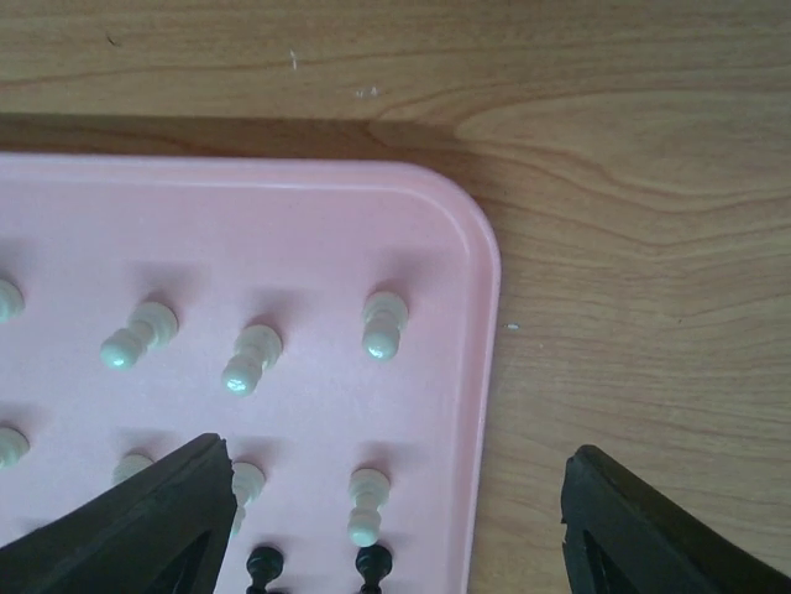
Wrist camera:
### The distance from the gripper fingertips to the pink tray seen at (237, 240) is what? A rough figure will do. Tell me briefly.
Around 0.10 metres to the pink tray seen at (237, 240).

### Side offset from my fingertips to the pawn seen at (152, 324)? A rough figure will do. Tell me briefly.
Looks like 0.08 metres left.

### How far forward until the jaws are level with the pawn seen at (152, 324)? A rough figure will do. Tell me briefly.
I'd say 0.07 metres.

